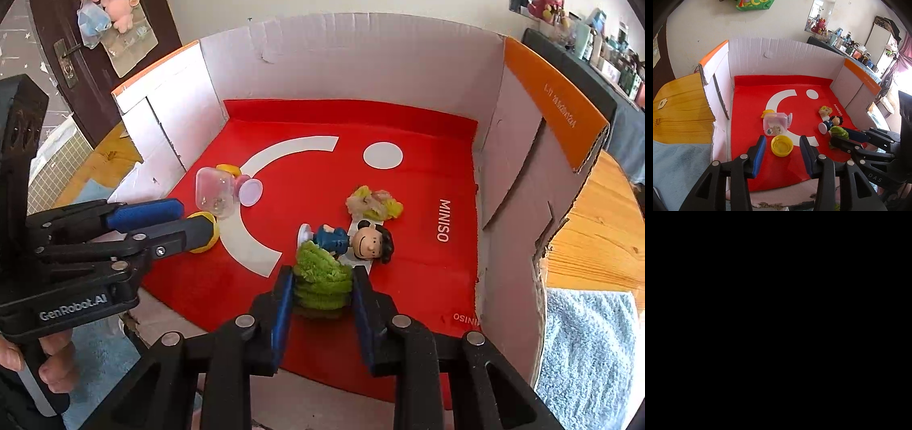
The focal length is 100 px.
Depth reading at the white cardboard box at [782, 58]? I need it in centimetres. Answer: 18.6 cm.
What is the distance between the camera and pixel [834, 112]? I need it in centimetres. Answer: 21.0 cm.
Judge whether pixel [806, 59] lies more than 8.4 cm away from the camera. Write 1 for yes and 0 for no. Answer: 1
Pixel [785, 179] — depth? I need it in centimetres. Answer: 10.9 cm.
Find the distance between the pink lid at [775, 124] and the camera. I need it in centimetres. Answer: 14.3 cm.
